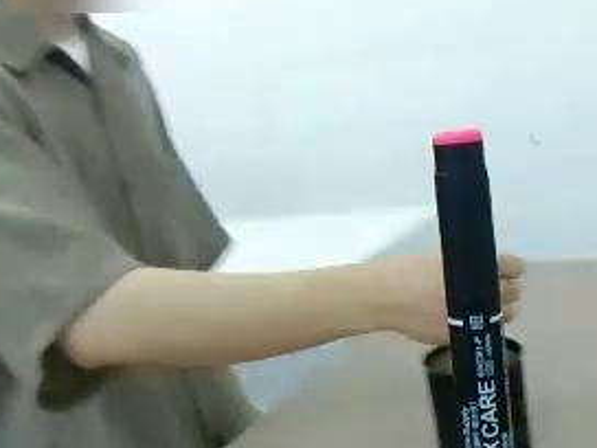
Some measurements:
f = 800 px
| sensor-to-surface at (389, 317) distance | 61.0 cm. |
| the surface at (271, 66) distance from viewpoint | 243.0 cm. |
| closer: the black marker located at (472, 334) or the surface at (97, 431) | The black marker located at (472, 334). |
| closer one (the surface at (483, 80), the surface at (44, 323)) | The surface at (44, 323). |
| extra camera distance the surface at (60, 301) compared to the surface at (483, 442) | 49.6 cm. |
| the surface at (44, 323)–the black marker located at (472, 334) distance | 55.1 cm. |
